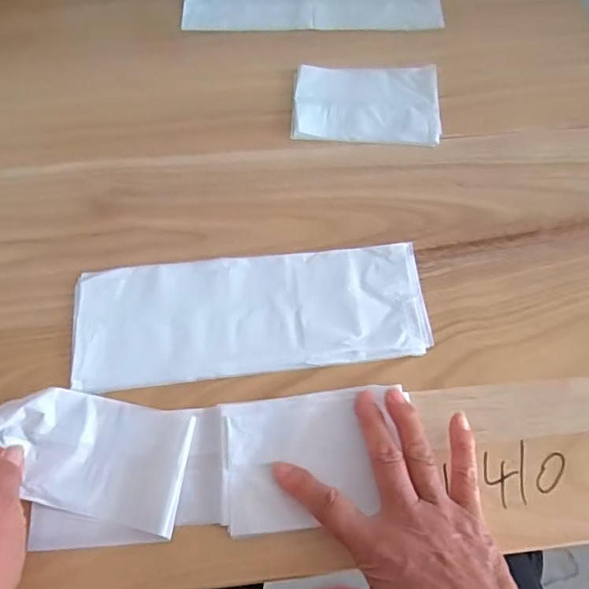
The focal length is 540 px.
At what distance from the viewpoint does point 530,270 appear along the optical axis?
0.411m

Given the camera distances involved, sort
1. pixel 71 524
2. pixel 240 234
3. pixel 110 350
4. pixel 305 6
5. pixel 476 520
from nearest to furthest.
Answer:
pixel 476 520 → pixel 71 524 → pixel 110 350 → pixel 240 234 → pixel 305 6

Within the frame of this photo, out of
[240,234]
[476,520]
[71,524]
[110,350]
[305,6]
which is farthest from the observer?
[305,6]

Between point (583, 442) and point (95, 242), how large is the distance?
383mm

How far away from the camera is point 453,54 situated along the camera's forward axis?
49.5 centimetres

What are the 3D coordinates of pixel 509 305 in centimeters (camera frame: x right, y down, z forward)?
(16.0, 0.8, 39.9)

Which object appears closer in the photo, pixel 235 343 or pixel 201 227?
pixel 235 343

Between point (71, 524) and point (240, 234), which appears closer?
point (71, 524)

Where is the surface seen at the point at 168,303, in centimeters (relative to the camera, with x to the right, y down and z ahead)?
(-9.4, 0.7, 40.0)

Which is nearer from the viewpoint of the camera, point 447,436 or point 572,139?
point 447,436

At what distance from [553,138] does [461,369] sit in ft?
0.725

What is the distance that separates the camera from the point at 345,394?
0.367 m

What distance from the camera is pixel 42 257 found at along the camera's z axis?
1.367ft

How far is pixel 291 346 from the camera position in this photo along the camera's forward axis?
38.5 centimetres

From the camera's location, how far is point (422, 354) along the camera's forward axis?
1.263 ft

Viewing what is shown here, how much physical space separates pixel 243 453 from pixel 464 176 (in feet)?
0.929

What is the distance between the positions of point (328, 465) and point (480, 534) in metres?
0.096

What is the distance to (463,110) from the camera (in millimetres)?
469

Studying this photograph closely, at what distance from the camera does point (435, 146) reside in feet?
1.503

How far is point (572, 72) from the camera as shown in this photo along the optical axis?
47.4 centimetres

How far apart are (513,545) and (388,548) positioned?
0.099 meters

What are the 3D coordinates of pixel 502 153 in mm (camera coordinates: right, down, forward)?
(175, -118, 451)

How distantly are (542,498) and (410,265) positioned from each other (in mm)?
181
